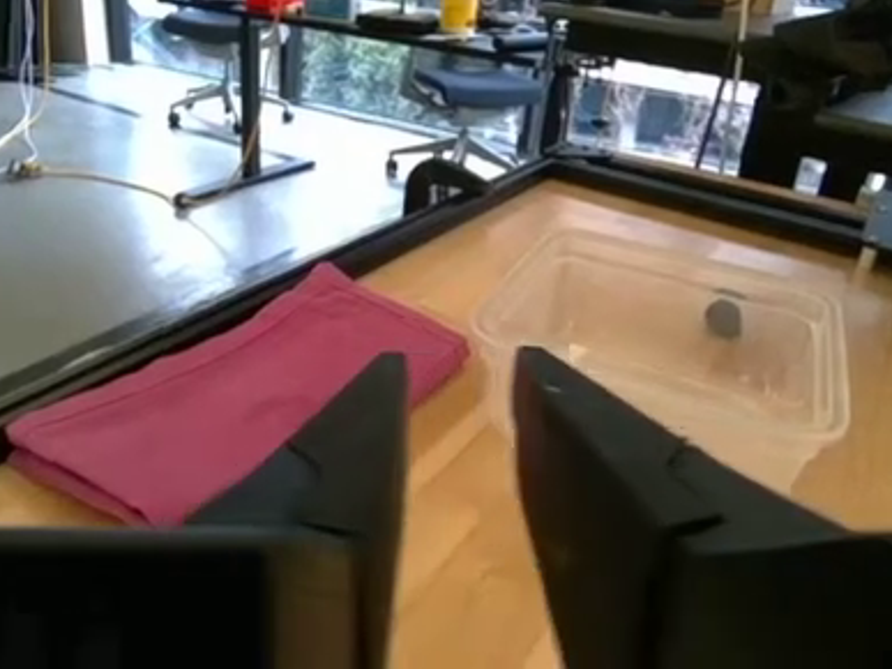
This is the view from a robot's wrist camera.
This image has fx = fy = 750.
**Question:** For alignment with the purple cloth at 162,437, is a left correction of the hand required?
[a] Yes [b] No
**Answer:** [a] Yes

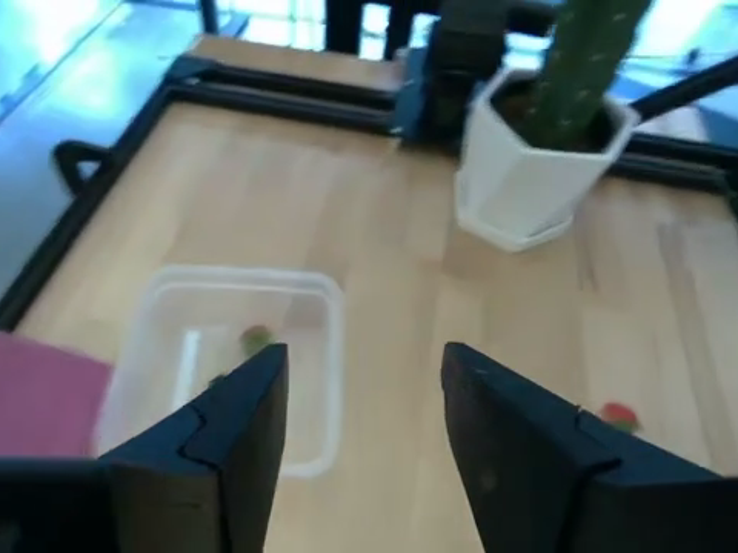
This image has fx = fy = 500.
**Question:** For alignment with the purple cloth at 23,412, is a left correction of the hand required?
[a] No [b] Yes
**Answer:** [b] Yes

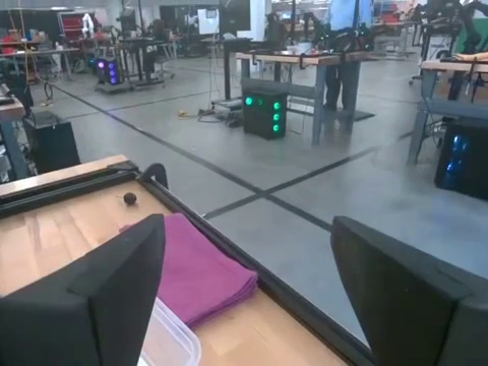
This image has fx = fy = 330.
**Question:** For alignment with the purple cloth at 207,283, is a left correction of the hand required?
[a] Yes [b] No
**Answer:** [a] Yes

